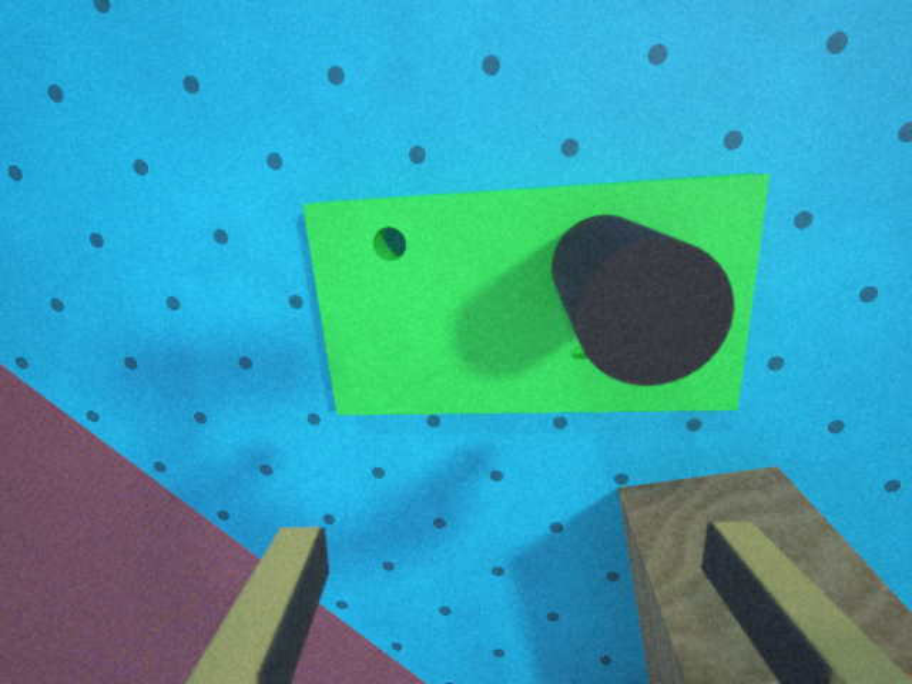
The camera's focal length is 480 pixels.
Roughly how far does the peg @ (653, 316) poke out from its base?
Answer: 6.3 cm.
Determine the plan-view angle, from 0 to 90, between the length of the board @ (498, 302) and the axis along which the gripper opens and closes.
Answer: 3°.
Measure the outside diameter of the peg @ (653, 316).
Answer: 3.4 cm.
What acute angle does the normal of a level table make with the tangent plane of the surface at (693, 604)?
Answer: 0°.
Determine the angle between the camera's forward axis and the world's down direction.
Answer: 20°.
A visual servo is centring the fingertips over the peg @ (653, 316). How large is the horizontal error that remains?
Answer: 5.2 cm.
